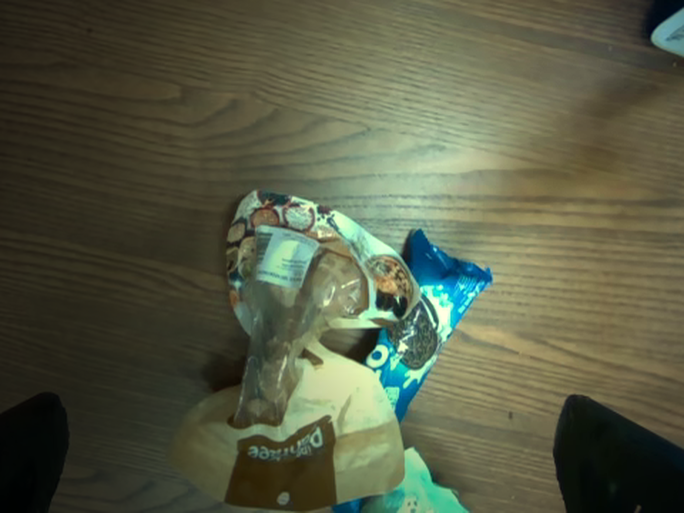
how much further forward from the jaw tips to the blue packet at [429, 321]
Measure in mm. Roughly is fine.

178

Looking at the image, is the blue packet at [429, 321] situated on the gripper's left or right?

right

